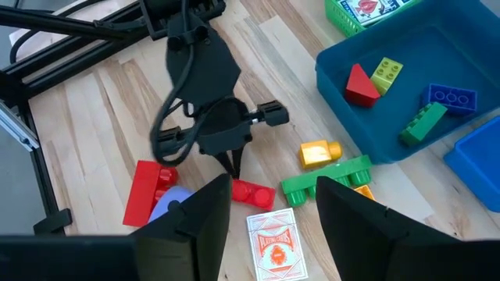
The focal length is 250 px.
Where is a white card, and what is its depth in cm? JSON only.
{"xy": [273, 241], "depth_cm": 34.3}
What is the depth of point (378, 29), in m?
0.395
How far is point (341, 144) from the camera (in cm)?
39.2
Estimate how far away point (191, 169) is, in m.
0.404
